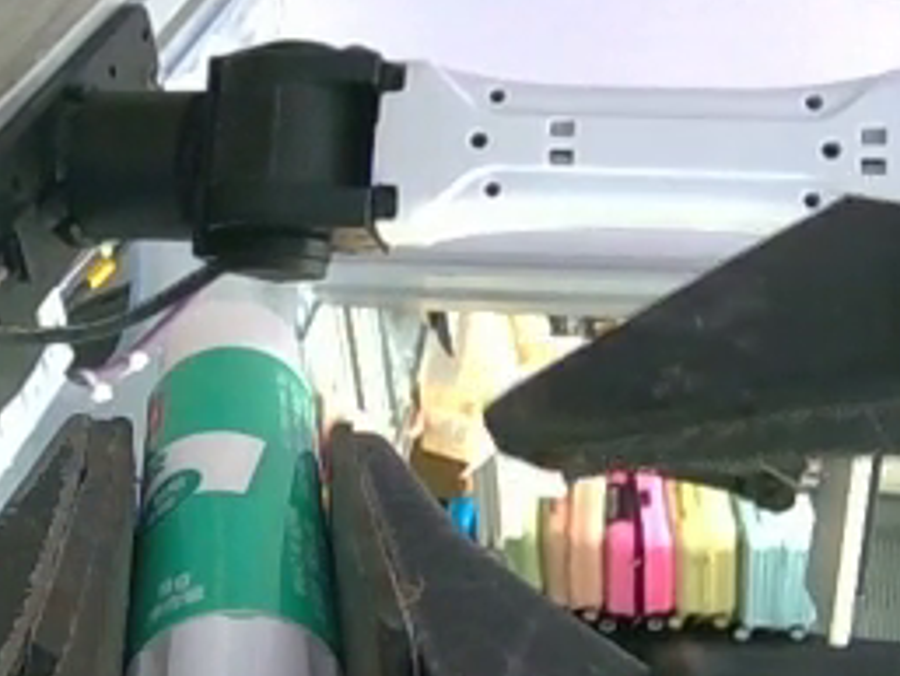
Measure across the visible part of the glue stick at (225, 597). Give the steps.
Actual span ~ 1.6 cm
Endpoints: (138, 597), (330, 597)
Span in pixels = 330 - 138 = 192 px
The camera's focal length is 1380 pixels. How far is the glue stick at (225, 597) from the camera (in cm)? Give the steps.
Distance from the camera = focal length * actual span / span in pixels = 1380 * 1.6 / 192 = 11.5 cm
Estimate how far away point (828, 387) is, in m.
0.15
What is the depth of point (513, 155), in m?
0.50
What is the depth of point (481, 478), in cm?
151.4
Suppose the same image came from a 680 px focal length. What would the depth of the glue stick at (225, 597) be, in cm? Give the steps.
Distance from the camera = focal length * actual span / span in pixels = 680 * 1.6 / 192 = 5.7 cm
